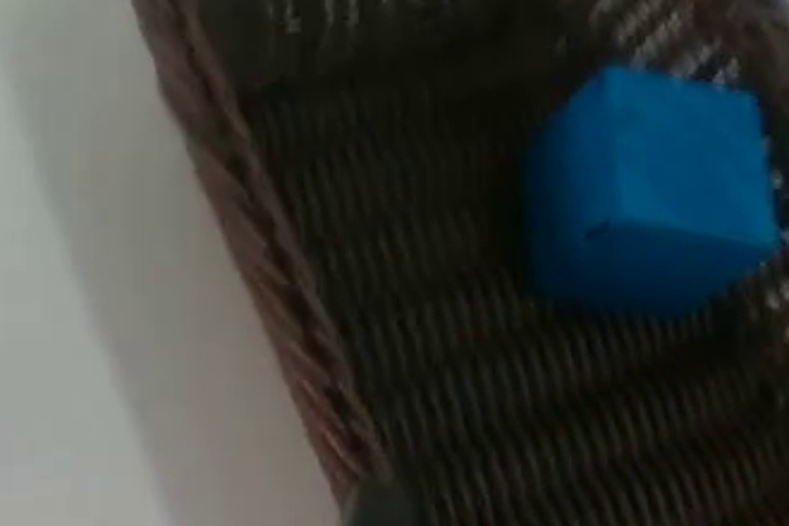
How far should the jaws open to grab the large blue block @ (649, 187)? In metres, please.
Probably around 0.071 m.
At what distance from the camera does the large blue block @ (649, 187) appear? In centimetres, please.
The camera is 39.5 cm from the large blue block @ (649, 187).
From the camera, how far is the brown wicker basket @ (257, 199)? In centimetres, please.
The camera is 35.6 cm from the brown wicker basket @ (257, 199).
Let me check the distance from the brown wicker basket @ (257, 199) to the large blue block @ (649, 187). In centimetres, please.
My estimate is 11.1 cm.
